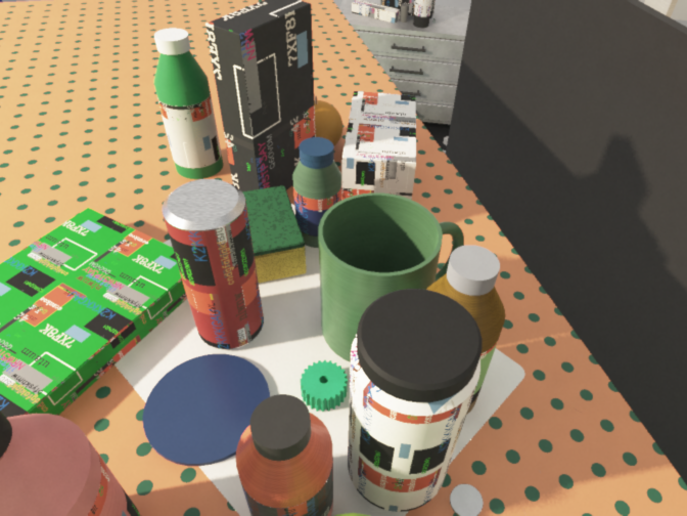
**Question:** Say the depth of the coin at <466, 501>. I need it in inches.
**Answer:** 13 in

**Question:** Could you estimate how far the bottle at <286, 460> is from the camera (inches)?
**Answer:** 11 in

**Question:** Tell me whether the book at <52, 316> is closer to the camera than the surface at <371, 47>.
**Answer:** yes

**Question:** Who is nearer to the camera, the surface at <487, 318> or the coaster at <202, 409>?
**Answer:** the surface at <487, 318>

